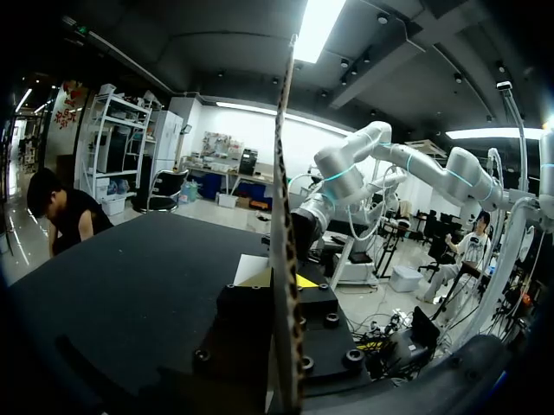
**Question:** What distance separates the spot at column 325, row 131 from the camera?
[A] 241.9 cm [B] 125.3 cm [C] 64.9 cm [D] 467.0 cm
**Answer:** [D] 467.0 cm

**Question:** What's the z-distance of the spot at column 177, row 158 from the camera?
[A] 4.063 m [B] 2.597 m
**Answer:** [A] 4.063 m

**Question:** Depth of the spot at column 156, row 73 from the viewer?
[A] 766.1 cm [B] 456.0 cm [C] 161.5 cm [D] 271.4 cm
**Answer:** [D] 271.4 cm

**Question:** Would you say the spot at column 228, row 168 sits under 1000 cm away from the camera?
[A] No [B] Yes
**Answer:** [B] Yes

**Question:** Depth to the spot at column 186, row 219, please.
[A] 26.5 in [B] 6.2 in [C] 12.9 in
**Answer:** [A] 26.5 in

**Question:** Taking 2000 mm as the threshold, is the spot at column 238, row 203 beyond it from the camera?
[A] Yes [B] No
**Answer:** [A] Yes

